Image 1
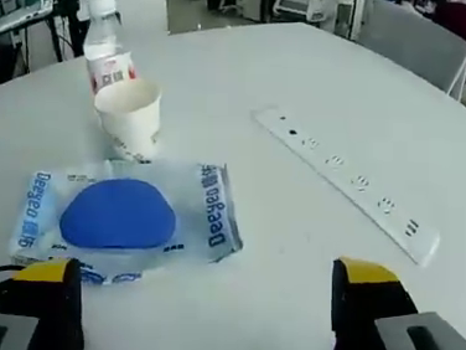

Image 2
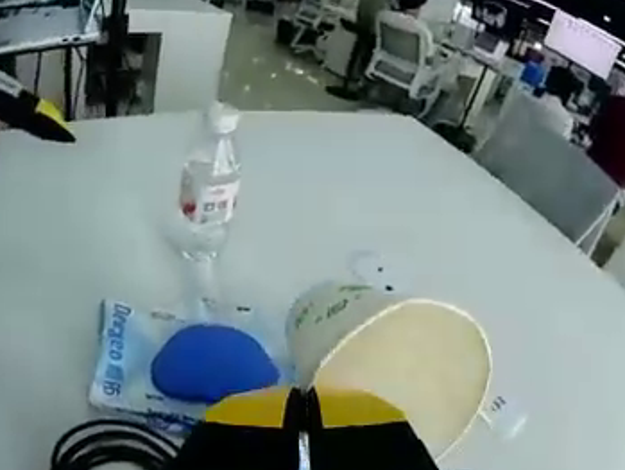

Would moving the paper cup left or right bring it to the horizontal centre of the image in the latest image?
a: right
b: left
b

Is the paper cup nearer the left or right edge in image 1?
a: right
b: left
b

